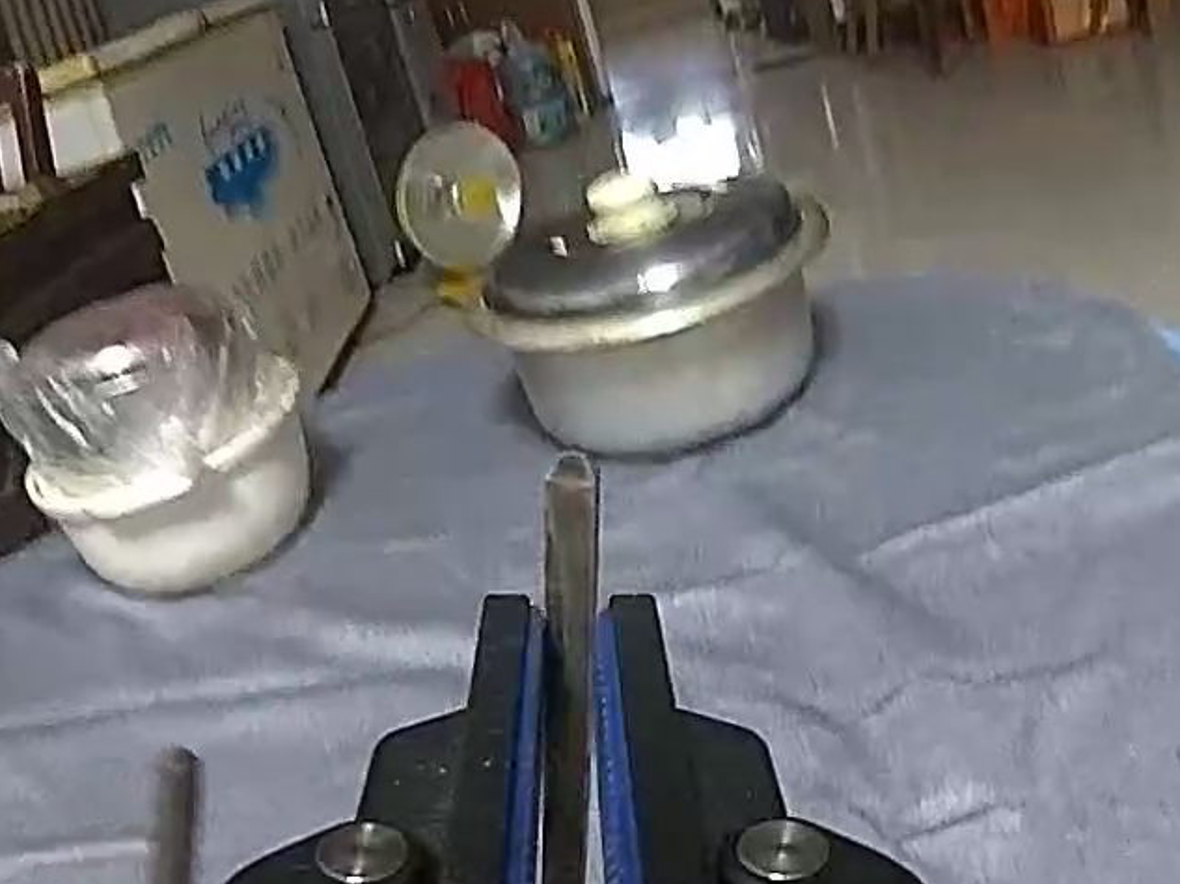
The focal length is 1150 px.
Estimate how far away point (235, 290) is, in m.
2.192
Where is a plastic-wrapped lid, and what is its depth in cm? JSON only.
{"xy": [135, 388], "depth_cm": 60.9}
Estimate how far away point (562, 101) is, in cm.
450.8
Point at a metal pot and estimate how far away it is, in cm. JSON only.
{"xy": [651, 329], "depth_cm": 60.3}
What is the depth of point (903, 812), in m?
0.364
